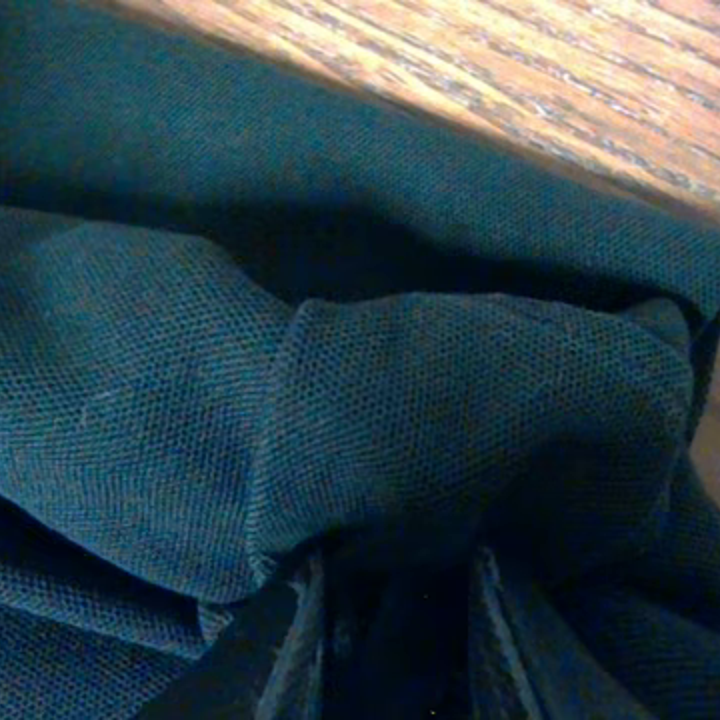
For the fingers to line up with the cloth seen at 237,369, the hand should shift 2.1 centimetres left.
